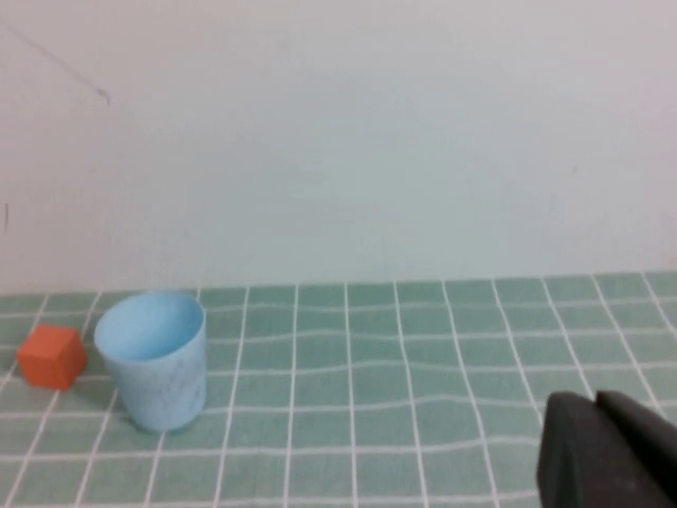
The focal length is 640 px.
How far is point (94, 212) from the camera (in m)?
0.606
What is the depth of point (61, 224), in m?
0.615
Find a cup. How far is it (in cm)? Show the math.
Pixel: (149, 339)
Endpoints: (150, 292), (150, 430)
Apparent size = 430 - 292 = 138 px
Real size ~ 10.7 cm
Depth = focal length * real size / apparent size = 640 * 10.7 / 138 = 49.6 cm
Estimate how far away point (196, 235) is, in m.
0.623
